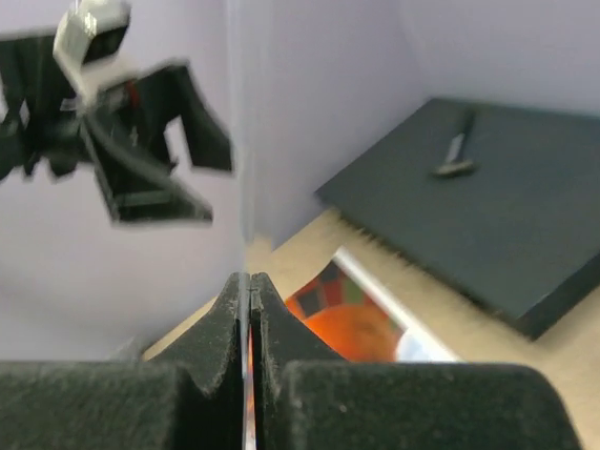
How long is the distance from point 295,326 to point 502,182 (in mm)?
553

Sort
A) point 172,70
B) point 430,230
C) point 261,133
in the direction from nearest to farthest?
point 172,70
point 430,230
point 261,133

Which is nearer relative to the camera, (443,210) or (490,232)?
(490,232)

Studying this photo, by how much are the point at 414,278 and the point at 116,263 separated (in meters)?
0.497

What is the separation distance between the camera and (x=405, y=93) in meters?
0.887

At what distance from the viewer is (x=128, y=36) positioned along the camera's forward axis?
2.177 feet

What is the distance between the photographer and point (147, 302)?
2.684 feet

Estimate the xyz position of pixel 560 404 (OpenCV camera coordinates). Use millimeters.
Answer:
(19, 13, 35)

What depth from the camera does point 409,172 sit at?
2.295ft

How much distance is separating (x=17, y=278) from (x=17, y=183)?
0.163 meters

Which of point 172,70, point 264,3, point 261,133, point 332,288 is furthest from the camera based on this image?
point 261,133

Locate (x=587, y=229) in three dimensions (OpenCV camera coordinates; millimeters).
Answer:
(282, 5, 476)

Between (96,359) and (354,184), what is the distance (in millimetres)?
570

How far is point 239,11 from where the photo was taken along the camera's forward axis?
2.350 feet

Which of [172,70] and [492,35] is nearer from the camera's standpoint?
[172,70]

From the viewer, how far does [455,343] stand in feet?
1.654

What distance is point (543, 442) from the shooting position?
0.105 ft

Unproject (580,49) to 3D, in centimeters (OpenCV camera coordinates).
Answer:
(33.4, -20.9, 58.2)

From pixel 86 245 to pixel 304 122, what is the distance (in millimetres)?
435

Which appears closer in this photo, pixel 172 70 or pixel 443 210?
pixel 172 70

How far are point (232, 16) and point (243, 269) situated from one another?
43.9 cm

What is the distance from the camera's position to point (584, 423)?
0.392 meters

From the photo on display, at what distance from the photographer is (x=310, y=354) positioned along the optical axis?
3.12 inches
